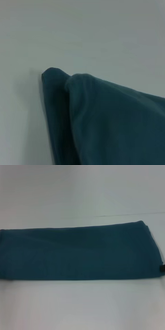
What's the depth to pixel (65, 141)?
29.1 centimetres
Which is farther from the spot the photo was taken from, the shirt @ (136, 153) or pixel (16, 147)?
the shirt @ (136, 153)
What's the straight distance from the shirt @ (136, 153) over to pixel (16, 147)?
11.3 centimetres
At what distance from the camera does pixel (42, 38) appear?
39.1 centimetres
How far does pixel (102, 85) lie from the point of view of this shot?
36.4 centimetres
